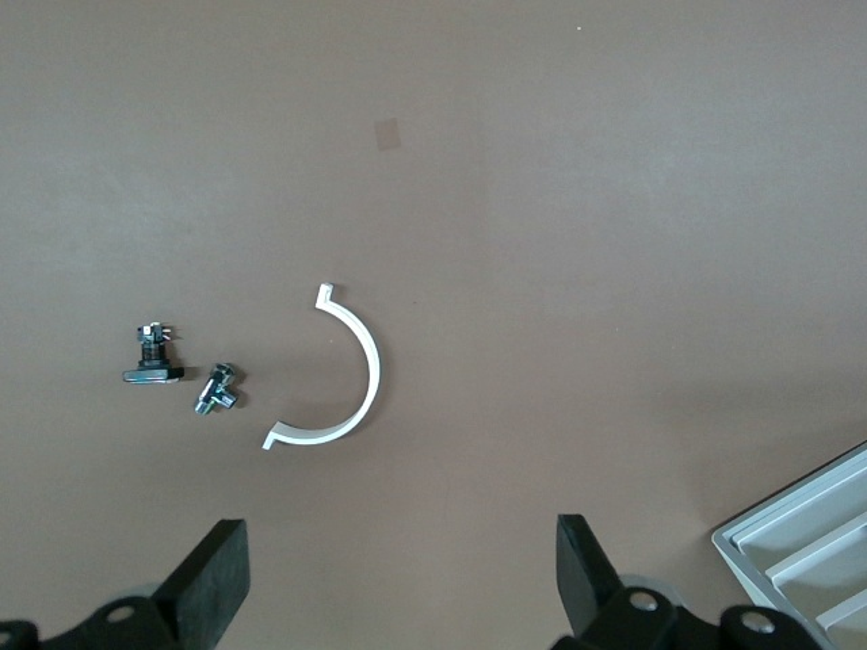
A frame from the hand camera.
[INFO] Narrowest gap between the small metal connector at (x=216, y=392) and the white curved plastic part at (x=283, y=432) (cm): 4.7
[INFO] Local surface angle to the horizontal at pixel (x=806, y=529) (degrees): 6
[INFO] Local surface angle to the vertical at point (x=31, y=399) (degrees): 90
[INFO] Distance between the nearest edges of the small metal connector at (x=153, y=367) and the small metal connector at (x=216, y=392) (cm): 2.8
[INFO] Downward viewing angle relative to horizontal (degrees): 81
